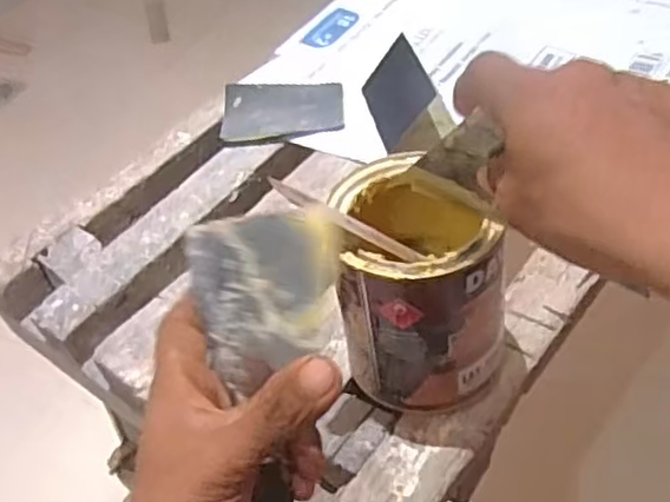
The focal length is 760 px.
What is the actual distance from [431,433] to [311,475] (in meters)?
0.171

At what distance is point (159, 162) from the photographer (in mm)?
735

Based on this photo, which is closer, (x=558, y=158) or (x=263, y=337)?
(x=558, y=158)

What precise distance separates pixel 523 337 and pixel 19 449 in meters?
0.878

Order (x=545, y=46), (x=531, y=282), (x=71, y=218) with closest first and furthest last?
(x=531, y=282)
(x=71, y=218)
(x=545, y=46)

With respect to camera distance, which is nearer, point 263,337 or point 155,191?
point 263,337

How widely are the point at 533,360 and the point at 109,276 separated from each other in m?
0.348

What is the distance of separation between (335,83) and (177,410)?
0.507 metres

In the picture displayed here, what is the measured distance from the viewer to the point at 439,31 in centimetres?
81.5

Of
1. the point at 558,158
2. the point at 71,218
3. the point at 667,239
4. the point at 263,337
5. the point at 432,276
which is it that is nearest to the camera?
the point at 667,239

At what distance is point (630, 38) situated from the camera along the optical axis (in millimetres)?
782

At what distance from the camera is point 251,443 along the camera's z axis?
300 mm

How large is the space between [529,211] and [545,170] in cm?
1.9

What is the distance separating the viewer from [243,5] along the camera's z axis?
6.692 feet

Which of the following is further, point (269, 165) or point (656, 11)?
point (656, 11)

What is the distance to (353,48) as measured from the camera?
32.24 inches

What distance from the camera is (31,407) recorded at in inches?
45.32

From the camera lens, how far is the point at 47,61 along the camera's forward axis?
1.942 m

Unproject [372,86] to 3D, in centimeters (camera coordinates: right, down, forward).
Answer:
(3.7, -16.4, 75.4)

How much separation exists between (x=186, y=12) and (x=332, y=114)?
1485 mm

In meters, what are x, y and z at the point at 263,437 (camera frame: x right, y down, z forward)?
(-0.028, 0.074, 0.300)

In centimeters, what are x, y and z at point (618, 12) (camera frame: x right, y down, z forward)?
(30.5, -25.7, 81.3)

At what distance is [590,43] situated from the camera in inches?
30.97
